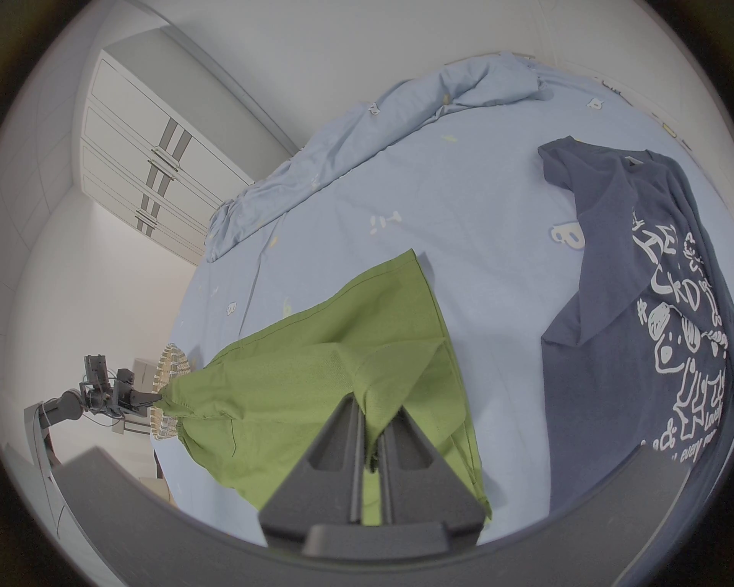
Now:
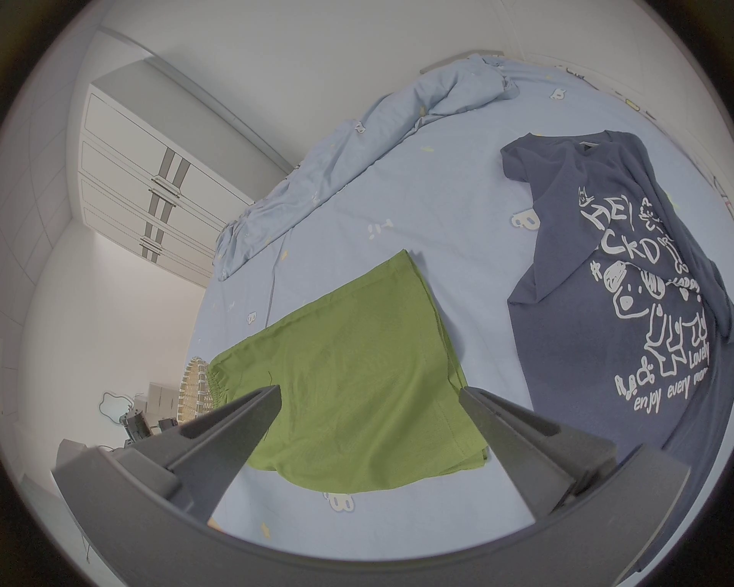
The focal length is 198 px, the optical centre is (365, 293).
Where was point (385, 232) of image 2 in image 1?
[391, 226]
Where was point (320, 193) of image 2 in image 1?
[321, 176]
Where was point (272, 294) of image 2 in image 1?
[254, 285]
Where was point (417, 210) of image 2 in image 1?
[433, 205]
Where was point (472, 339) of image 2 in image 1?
[491, 384]
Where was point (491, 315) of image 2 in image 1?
[520, 354]
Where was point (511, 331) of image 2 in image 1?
[541, 378]
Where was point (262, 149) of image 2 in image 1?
[269, 129]
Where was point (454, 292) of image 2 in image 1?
[474, 317]
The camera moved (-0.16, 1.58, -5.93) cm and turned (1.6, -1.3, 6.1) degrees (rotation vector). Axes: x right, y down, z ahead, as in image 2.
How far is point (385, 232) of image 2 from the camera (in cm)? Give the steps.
In image 1: (391, 226)
Lens distortion: small
Without the rotation = (391, 226) rotated by (-1.6, 1.3, -6.1) degrees = (388, 229)
Parallax in x = 388 - 385 = 3 px, too small to triangulate
Depth ≈ 31.8 cm
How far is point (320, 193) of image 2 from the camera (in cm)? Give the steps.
In image 1: (321, 176)
Lens distortion: too large to triangulate
Depth ≈ 50.0 cm
